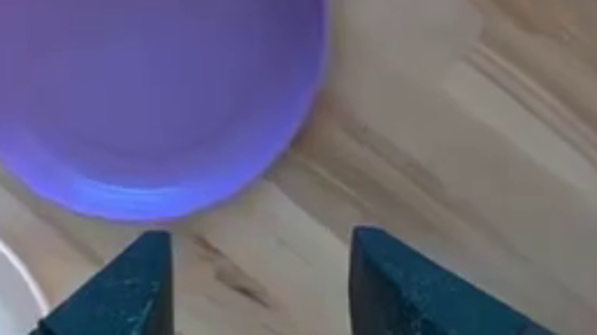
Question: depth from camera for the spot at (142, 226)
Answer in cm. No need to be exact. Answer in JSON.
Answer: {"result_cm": 40}

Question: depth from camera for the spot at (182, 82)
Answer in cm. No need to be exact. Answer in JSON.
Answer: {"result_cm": 39}

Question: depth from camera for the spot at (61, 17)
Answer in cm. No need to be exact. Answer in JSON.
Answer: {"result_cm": 39}

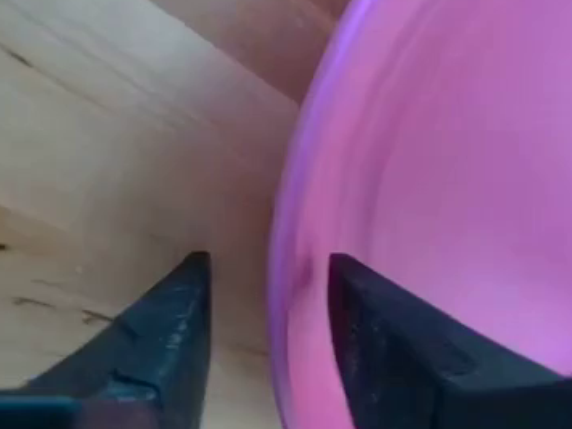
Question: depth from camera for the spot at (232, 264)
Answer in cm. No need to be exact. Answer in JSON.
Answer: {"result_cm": 12}

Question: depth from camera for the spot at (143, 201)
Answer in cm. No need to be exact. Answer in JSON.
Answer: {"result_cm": 10}

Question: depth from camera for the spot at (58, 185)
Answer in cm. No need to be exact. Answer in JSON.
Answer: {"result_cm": 9}

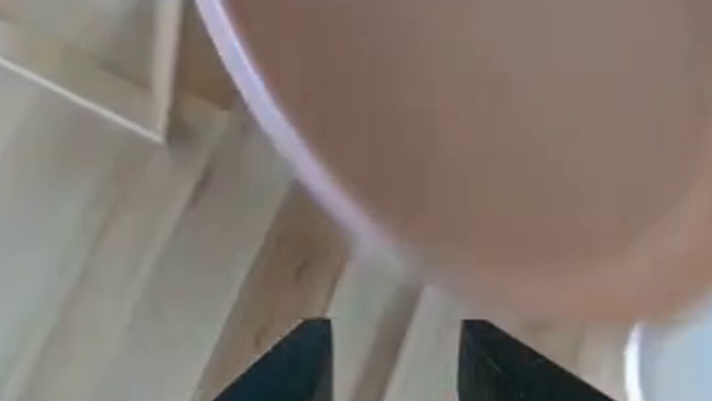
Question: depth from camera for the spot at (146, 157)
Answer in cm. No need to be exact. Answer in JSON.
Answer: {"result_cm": 36}

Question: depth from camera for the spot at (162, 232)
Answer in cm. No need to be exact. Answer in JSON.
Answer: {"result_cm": 36}

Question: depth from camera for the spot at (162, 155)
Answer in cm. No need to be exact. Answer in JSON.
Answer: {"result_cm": 37}

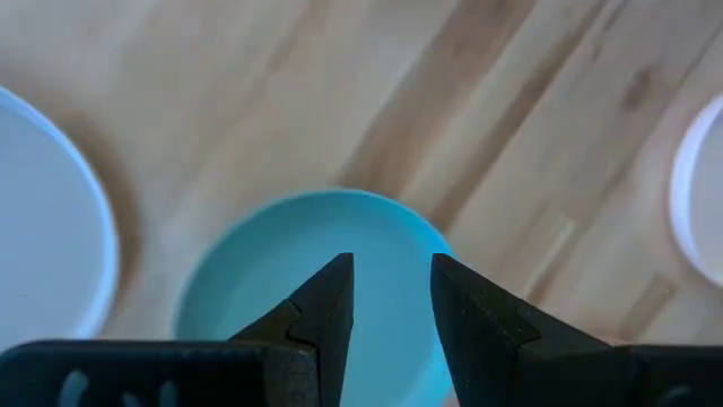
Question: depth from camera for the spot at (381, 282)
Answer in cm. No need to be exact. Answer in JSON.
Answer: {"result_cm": 25}

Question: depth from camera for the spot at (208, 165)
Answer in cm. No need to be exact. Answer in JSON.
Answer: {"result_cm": 22}

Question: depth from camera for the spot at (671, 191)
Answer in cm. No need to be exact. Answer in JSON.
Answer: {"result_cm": 29}

